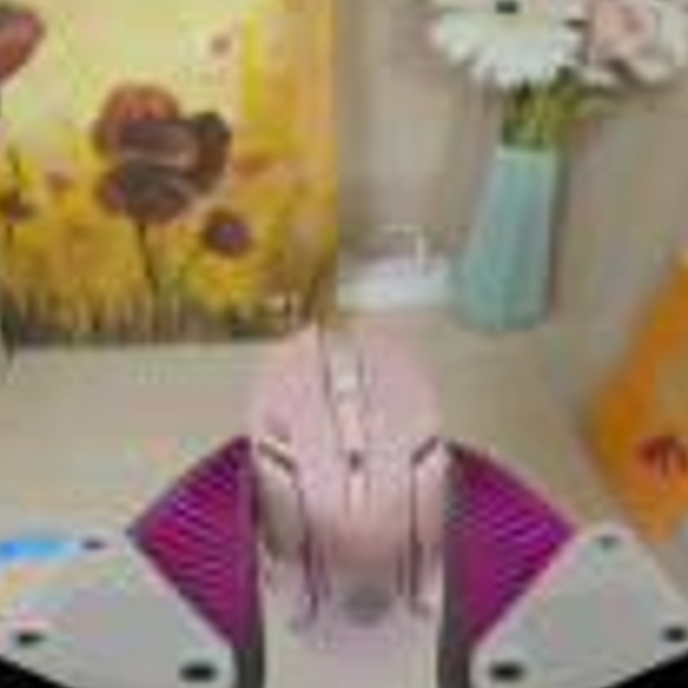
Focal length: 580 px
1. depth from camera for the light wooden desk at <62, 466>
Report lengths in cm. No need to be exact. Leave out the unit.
44
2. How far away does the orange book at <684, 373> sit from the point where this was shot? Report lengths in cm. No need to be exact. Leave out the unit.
35
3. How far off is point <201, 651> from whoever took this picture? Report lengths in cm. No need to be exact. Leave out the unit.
8
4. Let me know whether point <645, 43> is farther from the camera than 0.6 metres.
No.
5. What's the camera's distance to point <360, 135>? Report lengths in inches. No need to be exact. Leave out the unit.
21
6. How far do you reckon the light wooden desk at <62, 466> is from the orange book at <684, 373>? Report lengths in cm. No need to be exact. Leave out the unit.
48
